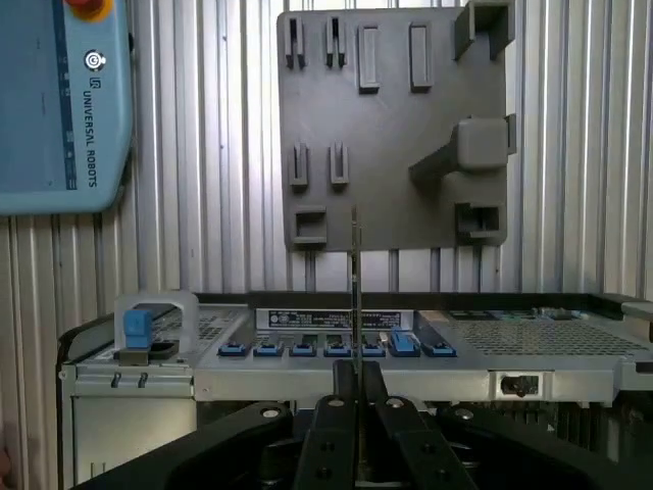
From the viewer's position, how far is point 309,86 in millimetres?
362

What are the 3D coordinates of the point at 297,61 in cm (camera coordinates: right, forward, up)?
(-2.6, 36.1, 17.0)

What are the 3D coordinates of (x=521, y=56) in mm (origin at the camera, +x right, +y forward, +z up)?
(183, 371, 180)

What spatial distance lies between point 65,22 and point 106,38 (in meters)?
0.035

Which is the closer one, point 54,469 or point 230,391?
point 230,391

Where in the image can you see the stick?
[355, 297]

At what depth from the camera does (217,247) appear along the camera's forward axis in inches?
14.77

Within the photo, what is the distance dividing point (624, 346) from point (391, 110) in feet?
0.832

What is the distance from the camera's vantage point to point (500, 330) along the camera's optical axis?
292 millimetres

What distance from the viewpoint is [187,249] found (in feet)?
1.230

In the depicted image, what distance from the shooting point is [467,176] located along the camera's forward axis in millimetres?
367

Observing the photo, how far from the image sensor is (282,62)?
361 mm

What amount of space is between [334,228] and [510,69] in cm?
22.1

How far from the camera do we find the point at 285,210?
0.367m

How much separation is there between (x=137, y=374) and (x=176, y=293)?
51 mm

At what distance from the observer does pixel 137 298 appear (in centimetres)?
23.0

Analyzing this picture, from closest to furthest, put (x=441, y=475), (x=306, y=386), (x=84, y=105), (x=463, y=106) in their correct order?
1. (x=441, y=475)
2. (x=306, y=386)
3. (x=84, y=105)
4. (x=463, y=106)

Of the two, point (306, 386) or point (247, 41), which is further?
point (247, 41)
